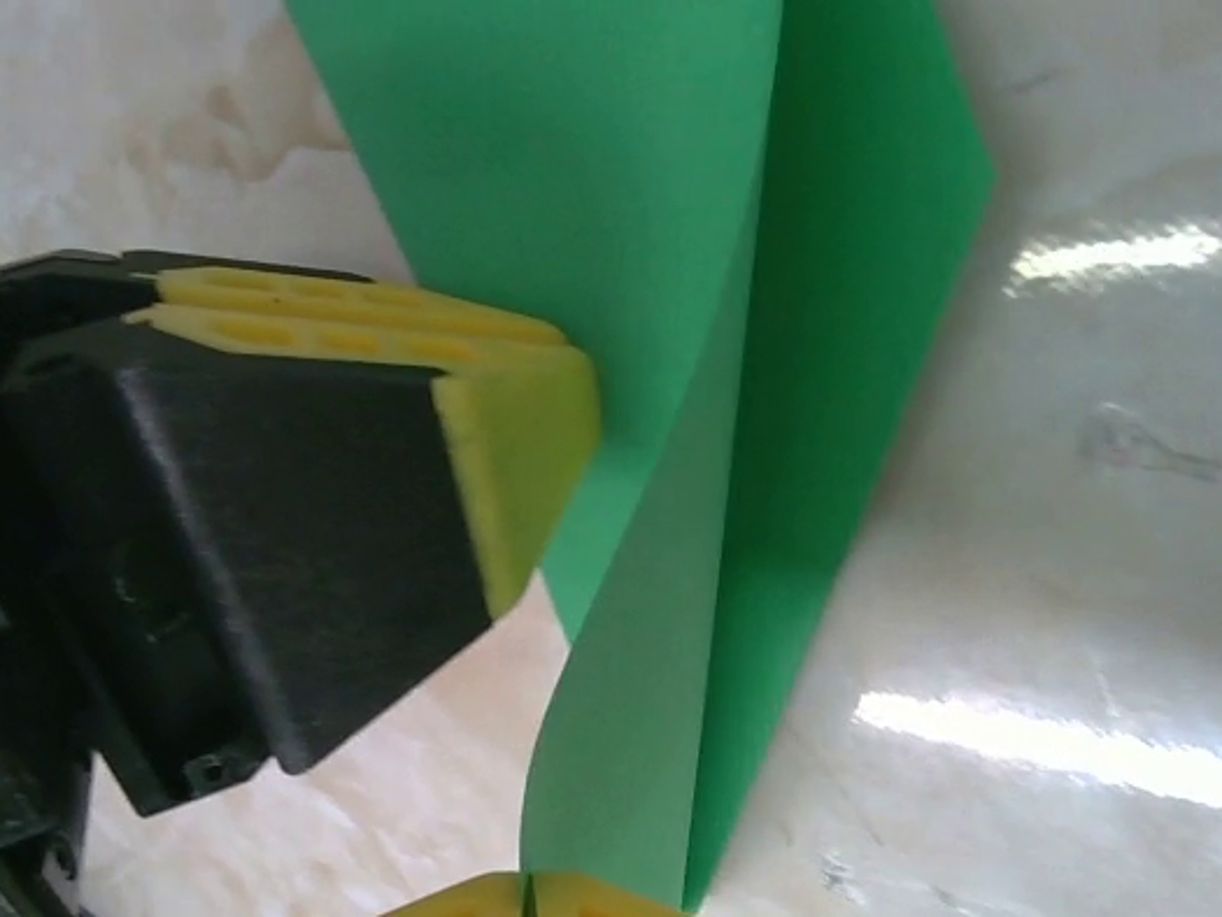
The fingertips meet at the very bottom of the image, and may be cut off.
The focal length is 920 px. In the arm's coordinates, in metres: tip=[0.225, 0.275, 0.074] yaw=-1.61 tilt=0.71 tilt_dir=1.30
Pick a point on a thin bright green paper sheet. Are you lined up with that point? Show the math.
Thin bright green paper sheet: pixel (569, 161)
Going straight down, the gripper lands at: (796, 700)
Error right in the image ≈ -0.043 m
Error up in the image ≈ 0.079 m
Image right, in the arm's axes = (cos(yaw), sin(yaw)) = (cos(-1.61), sin(-1.61)) = (-0.039, -0.999)
Image up, in the arm's axes = (-sin(yaw), cos(yaw)) = (0.999, -0.039)
Move = error right · image right + error up · image up = -0.043 · (-0.039, -0.999) + 0.079 · (0.999, -0.039) = (0.081, 0.040) m
Goal = tip + move = (0.225, 0.275) + (0.081, 0.040) = (0.306, 0.315) m
Distance to move = √(0.081² + 0.040²) = 0.090 m
Lined up (within 0.02 m)? 0.090 ≥ 0.02, so no
